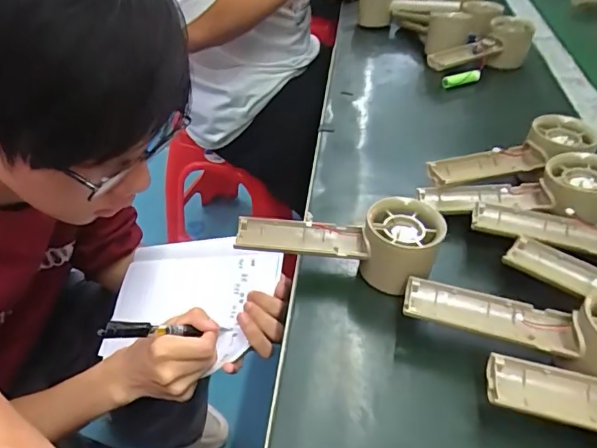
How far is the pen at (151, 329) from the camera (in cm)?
47.6
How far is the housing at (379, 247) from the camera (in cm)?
38.7
